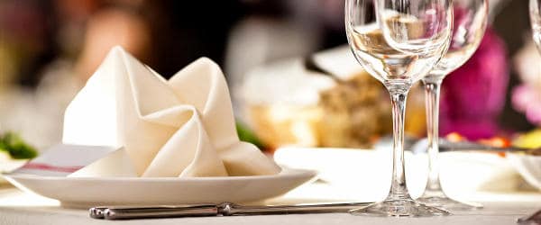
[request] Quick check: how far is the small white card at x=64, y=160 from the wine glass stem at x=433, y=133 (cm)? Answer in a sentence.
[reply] From the small white card at x=64, y=160 to the wine glass stem at x=433, y=133 it is 29.9 centimetres.
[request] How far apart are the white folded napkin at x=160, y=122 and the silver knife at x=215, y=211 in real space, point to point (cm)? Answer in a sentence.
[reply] The vector from the white folded napkin at x=160, y=122 to the silver knife at x=215, y=211 has a length of 13.5 centimetres.
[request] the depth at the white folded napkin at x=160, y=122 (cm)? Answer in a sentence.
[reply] From the lens, the white folded napkin at x=160, y=122 is about 118.8 centimetres away.
